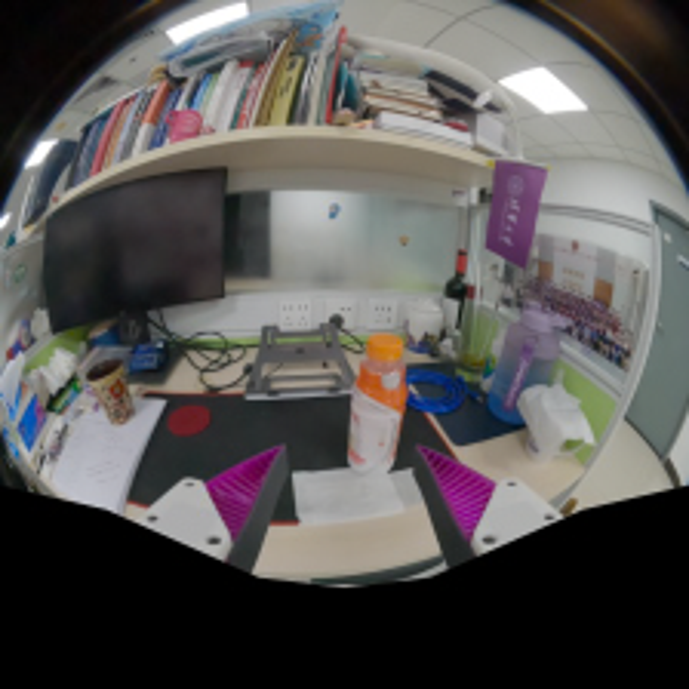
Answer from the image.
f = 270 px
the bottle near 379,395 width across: 6 cm
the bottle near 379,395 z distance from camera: 28 cm
